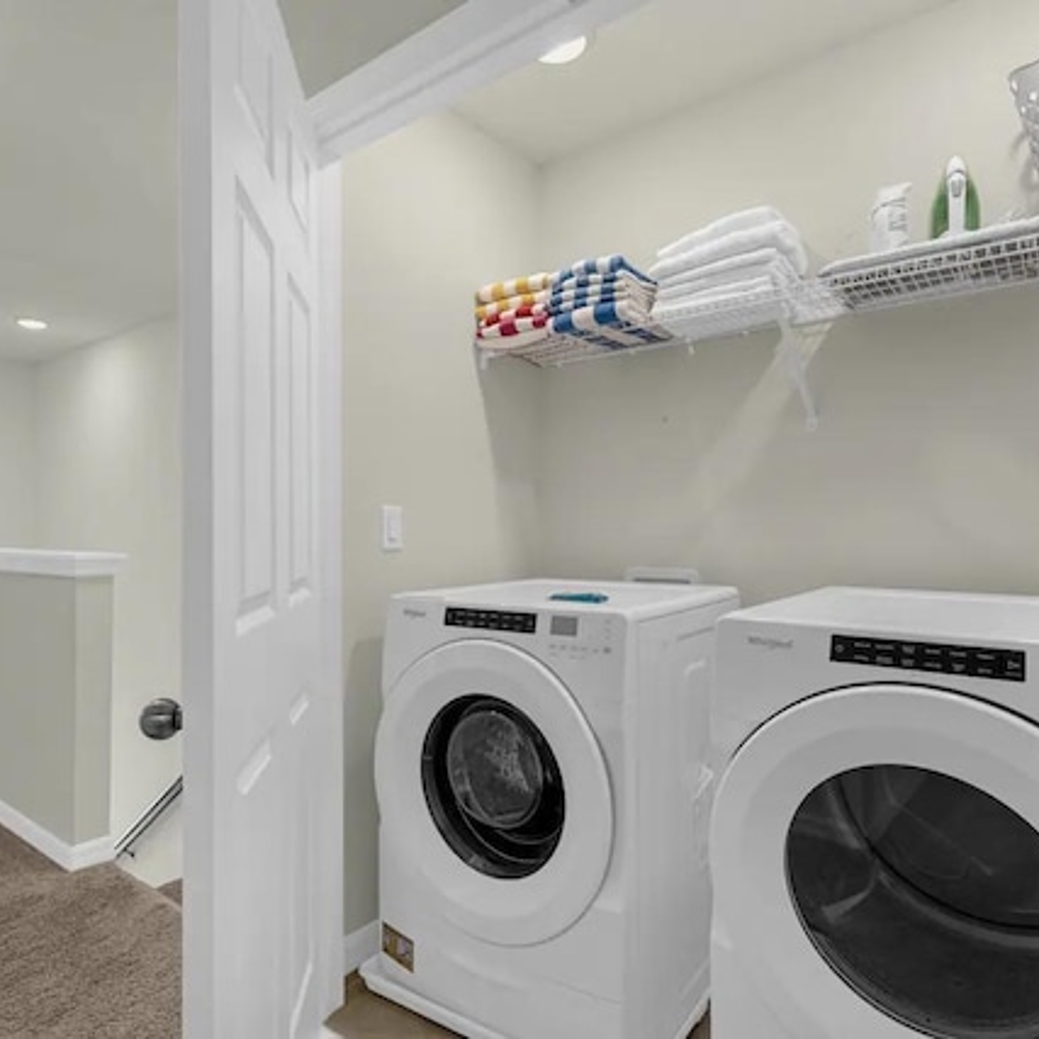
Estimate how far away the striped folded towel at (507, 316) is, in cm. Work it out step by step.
Edge pixels: (475, 316), (547, 314)
Real size ≈ 19.8 cm
Size in the image = sqrt((547 - 475)^2 + (316 - 314)^2) = 72 px
Focal length ≈ 750 px
Distance = focal length * real size / size in the image = 750 * 19.8 / 72 = 206.2 cm
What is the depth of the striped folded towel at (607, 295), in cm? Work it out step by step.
Edge pixels: (549, 301), (654, 295)
Real size ≈ 27.1 cm
Size in the image = sqrt((654 - 549)^2 + (301 - 295)^2) = 105 px
Distance = focal length * real size / size in the image = 750 * 27.1 / 105 = 193.6 cm
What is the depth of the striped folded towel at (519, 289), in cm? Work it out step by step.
Edge pixels: (474, 296), (553, 280)
Real size ≈ 22.9 cm
Size in the image = sqrt((553 - 474)^2 + (296 - 280)^2) = 81 px
Distance = focal length * real size / size in the image = 750 * 22.9 / 81 = 212.0 cm
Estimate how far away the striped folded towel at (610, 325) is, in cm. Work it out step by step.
Edge pixels: (550, 318), (671, 339)
Real size ≈ 31.8 cm
Size in the image = sqrt((671 - 550)^2 + (339 - 318)^2) = 123 px
Distance = focal length * real size / size in the image = 750 * 31.8 / 123 = 193.9 cm
